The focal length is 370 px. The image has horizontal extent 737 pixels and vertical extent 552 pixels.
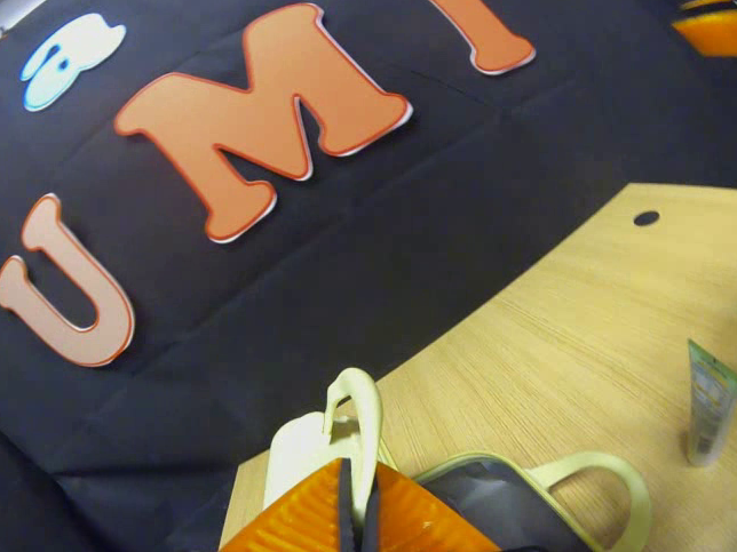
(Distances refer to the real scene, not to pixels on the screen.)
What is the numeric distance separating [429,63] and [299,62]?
188 mm

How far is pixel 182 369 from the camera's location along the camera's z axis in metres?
0.476

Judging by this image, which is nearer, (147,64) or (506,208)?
(147,64)

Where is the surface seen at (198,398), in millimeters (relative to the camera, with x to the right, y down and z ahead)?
(-262, 210, 490)

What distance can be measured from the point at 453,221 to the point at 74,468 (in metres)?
0.855

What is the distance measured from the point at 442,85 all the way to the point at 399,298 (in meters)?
0.370

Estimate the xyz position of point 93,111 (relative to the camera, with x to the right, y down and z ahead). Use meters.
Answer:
(-0.371, -0.271, 0.349)

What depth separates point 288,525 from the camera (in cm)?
7.9

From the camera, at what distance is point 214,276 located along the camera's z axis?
0.457 m

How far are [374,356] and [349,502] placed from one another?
44.9 centimetres

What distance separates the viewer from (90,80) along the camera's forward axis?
13.18 inches

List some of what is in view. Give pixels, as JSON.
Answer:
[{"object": "cream suitcase", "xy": [493, 504]}, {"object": "pale wood-grain counter", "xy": [596, 310]}]

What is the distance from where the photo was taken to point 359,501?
0.316 feet

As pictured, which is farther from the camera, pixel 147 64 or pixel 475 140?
pixel 475 140

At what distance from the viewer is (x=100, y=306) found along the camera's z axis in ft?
1.396

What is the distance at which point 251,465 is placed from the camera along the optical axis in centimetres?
52.2

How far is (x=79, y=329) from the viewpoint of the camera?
1.381ft
